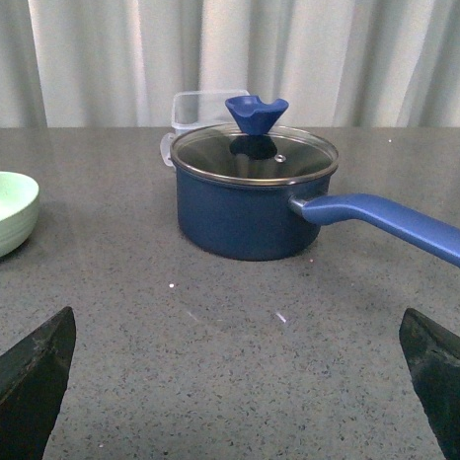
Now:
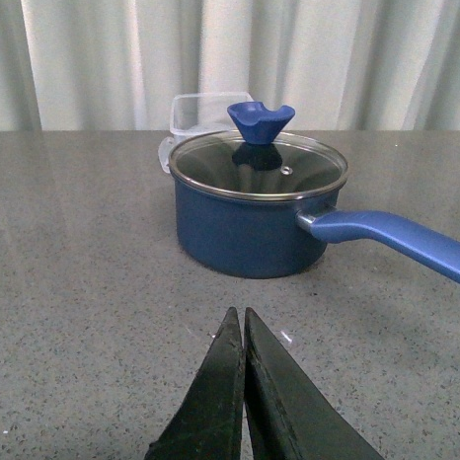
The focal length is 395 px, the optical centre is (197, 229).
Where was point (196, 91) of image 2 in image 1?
[197, 89]
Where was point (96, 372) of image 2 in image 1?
[103, 341]
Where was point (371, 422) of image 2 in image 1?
[355, 384]
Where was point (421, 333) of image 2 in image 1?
[405, 308]
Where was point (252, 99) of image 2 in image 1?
[249, 94]
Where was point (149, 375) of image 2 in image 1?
[152, 344]
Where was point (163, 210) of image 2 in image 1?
[165, 200]
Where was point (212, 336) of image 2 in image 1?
[211, 310]
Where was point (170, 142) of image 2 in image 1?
[171, 138]
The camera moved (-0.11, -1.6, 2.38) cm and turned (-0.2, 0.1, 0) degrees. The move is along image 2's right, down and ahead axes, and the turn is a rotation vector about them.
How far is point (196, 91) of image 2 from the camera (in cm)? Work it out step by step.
Same point in image 1: (197, 89)
Lens distortion: small
With the camera's turn undone = (197, 89) rotated by (0.2, -0.1, 0) degrees = (196, 87)
Parallax in y = 87 - 91 = -4 px, too small to triangulate
Depth ≈ 73.4 cm
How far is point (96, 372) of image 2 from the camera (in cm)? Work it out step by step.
Same point in image 1: (103, 341)
Lens distortion: small
With the camera's turn undone = (103, 341) rotated by (0.2, -0.1, 0) degrees = (102, 340)
Parallax in y = 340 - 372 = -32 px
Pixels from centre = 340 - 229 = 111 px
Depth = (focal length * move down - pixels from centre * move ahead) / parallax = (395 * (-1.6) - 111 * 2.38) / (-32) = (-632 - 264.18) / (-32) = -896.18 / (-32) = 28.0 cm
